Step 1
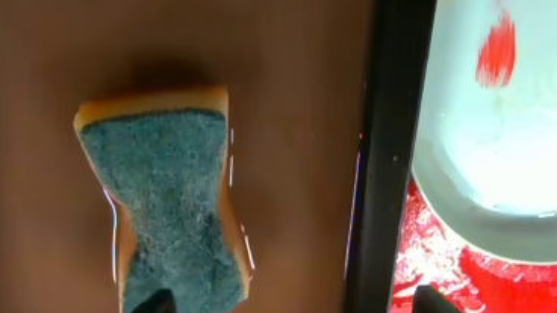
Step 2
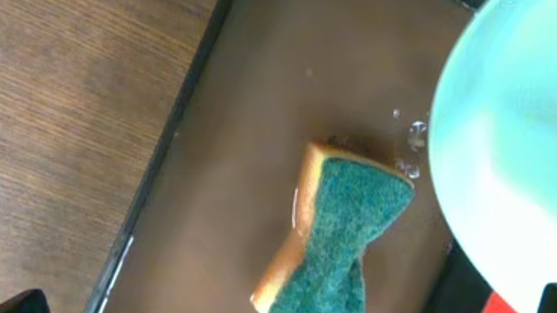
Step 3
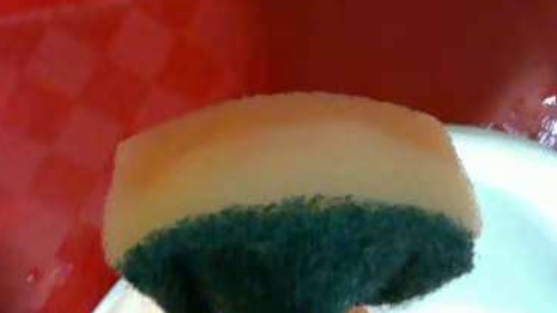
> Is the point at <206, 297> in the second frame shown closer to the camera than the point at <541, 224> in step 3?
no
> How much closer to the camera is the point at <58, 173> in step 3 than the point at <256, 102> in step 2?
13.1 centimeters
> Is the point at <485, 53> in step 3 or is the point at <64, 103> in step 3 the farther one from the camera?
the point at <485, 53> in step 3
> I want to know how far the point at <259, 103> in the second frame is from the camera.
25.2 centimeters
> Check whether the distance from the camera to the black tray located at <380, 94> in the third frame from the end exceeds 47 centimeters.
no
